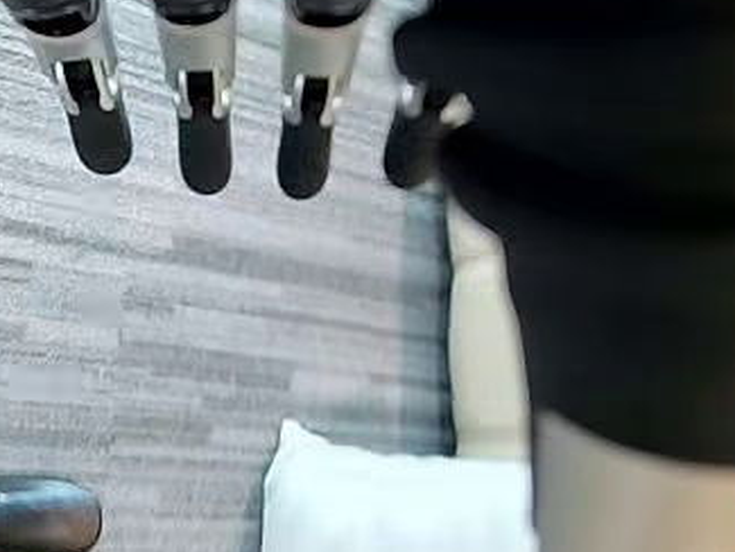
Please tell me the depth of point <333, 487> as seen from the camera. Tell me briefly. Around 67.9 centimeters.
Depth order question: does point <349, 265> come after point <322, 521> going away from the camera? Yes or no? yes
how far is it point <322, 521> to point <333, 487>
Tell me briefly. Close to 3.3 centimeters.
Next, the distance between point <290, 154> and point <200, 326>. Tell me briefly. About 53.2 centimeters, straight-line.
how far away is point <290, 154> from the camera in this shot
Tell me briefly. Somewhere near 18.5 centimeters.
Compute the norm of the vector from point <329, 381> to point <715, 80>. Tell me briefly. Estimated: 72.4 centimeters.
Compute the depth of point <329, 381> in camera coordinates. Answer in a sentence. The depth is 75.8 centimeters.
Along the viewing direction, how far away is point <715, 80>? Tell me briefly. About 4.8 centimeters from the camera.
